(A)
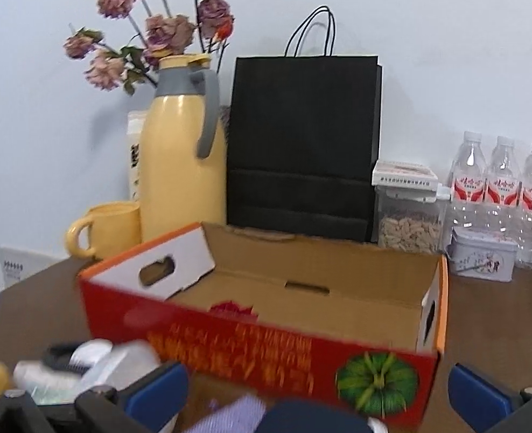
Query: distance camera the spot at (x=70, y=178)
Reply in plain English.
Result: The estimated depth of the spot at (x=70, y=178) from the camera is 39.4 inches.
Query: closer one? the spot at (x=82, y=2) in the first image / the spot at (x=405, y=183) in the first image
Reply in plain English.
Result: From the camera's viewpoint, the closer of the spot at (x=82, y=2) in the first image and the spot at (x=405, y=183) in the first image is the spot at (x=405, y=183) in the first image.
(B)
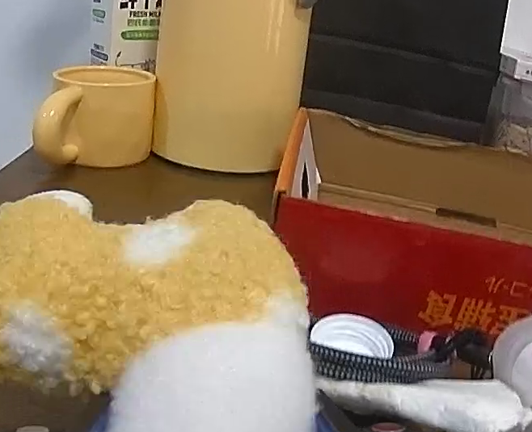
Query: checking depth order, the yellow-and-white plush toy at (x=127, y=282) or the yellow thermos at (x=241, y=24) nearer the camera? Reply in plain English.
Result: When the yellow-and-white plush toy at (x=127, y=282) and the yellow thermos at (x=241, y=24) are compared by distance to the camera, the closer is the yellow-and-white plush toy.
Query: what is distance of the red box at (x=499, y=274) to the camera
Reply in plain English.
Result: The red box at (x=499, y=274) sits 12.0 inches from the camera.
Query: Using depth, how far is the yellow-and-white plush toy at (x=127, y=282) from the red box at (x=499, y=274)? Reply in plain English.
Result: The distance separating the yellow-and-white plush toy at (x=127, y=282) and the red box at (x=499, y=274) is roughly 9.2 inches.
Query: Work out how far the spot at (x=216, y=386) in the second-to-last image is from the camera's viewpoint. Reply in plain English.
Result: The range from the camera to the spot at (x=216, y=386) in the second-to-last image is 12.2 inches.
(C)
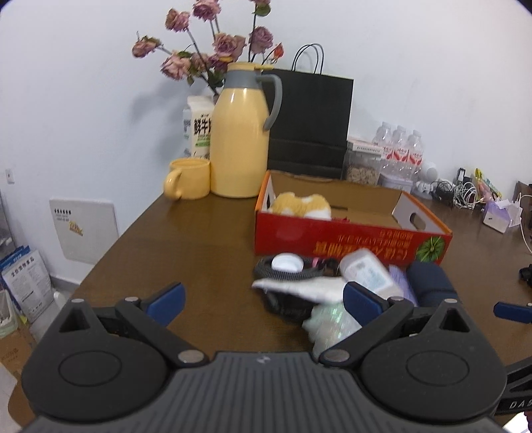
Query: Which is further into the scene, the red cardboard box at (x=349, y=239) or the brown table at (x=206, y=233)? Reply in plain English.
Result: Of the red cardboard box at (x=349, y=239) and the brown table at (x=206, y=233), the camera is farther from the brown table.
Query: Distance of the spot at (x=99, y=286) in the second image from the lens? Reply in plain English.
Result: The camera sees the spot at (x=99, y=286) in the second image at a depth of 5.0 inches.
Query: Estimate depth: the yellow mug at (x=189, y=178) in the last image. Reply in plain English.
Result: The camera sees the yellow mug at (x=189, y=178) in the last image at a depth of 20.6 inches.
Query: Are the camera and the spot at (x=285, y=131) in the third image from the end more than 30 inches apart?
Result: no
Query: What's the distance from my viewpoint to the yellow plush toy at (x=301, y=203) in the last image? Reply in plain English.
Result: From where the picture was taken, the yellow plush toy at (x=301, y=203) in the last image is about 16.3 inches away.
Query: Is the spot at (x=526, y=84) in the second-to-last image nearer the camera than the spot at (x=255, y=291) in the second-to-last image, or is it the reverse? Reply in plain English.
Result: Between the spot at (x=526, y=84) in the second-to-last image and the spot at (x=255, y=291) in the second-to-last image, the one more in the foreground is the spot at (x=255, y=291) in the second-to-last image.
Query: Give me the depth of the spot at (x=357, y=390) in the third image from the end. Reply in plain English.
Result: From where the picture was taken, the spot at (x=357, y=390) in the third image from the end is about 10.2 inches away.
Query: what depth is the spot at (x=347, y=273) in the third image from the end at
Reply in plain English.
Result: Seen from the camera, the spot at (x=347, y=273) in the third image from the end lies at a depth of 19.0 inches.
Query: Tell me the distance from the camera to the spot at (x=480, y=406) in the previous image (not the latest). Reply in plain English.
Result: The estimated depth of the spot at (x=480, y=406) in the previous image (not the latest) from the camera is 7.2 inches.
